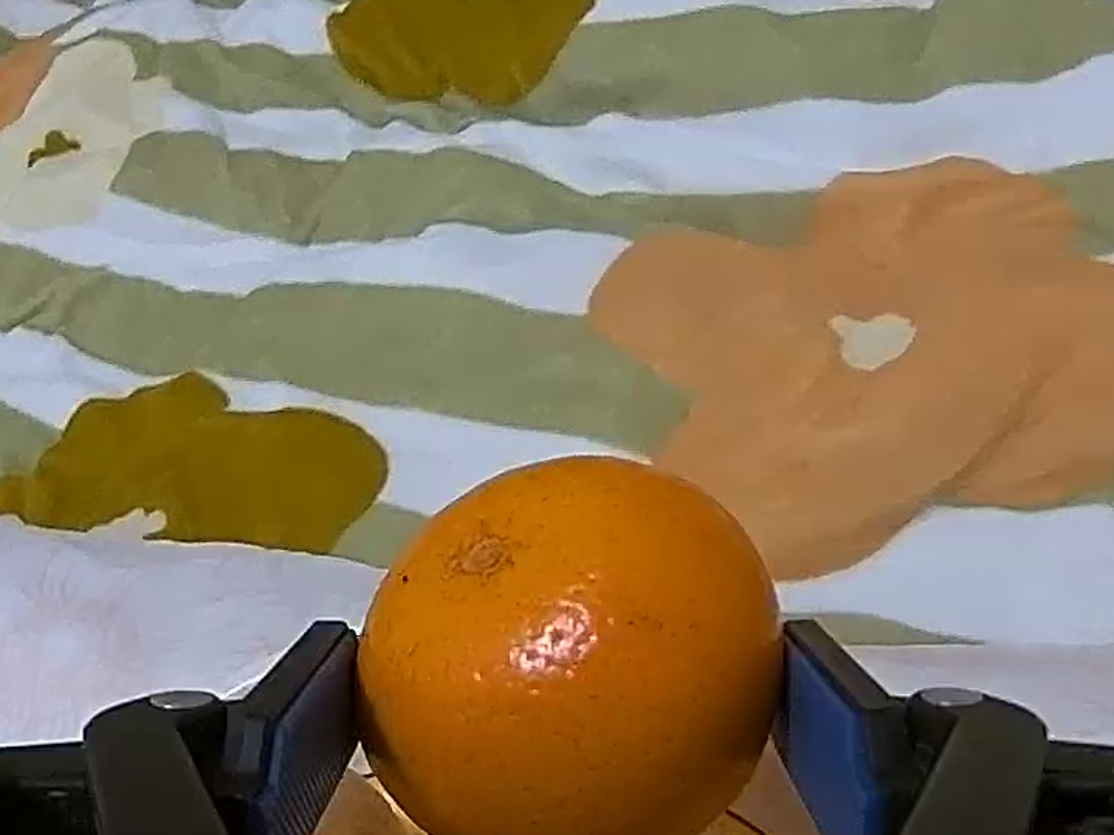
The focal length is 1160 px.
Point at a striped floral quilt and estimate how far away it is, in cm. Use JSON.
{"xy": [1077, 197], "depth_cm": 53.0}
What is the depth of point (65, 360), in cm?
72.8
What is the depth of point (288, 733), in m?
0.112
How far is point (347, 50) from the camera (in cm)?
86.5
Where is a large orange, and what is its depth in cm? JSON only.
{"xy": [569, 651], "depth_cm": 12.2}
